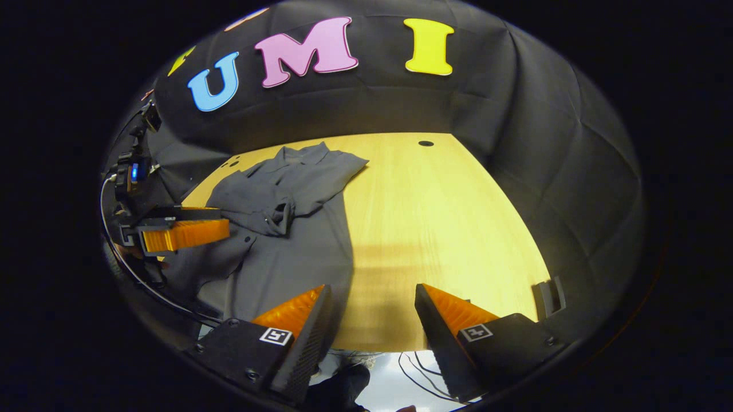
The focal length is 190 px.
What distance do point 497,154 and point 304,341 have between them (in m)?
0.820

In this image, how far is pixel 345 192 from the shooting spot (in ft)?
1.315

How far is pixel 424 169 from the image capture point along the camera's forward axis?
453 mm

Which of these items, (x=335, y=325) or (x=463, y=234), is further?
(x=463, y=234)

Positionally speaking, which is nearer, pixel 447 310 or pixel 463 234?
pixel 447 310

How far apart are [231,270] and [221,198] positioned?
0.208m

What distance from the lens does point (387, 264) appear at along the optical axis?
0.821ft

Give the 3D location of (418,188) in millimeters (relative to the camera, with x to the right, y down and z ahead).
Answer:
(110, -55, 387)

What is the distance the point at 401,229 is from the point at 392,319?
6.47 inches

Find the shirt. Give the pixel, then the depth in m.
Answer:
(287, 240), 0.290 m

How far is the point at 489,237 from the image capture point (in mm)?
259

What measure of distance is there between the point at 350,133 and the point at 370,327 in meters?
0.735

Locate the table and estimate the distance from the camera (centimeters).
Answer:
(452,229), 28.7 centimeters

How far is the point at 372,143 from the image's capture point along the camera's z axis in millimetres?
624

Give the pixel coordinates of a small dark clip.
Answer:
[550, 294]

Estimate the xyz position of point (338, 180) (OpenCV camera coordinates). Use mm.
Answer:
(-63, -74, 388)

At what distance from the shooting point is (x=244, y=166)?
624 mm

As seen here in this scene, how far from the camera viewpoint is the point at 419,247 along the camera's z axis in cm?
26.8

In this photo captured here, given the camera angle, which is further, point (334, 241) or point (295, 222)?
point (295, 222)

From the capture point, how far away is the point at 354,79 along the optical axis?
470mm
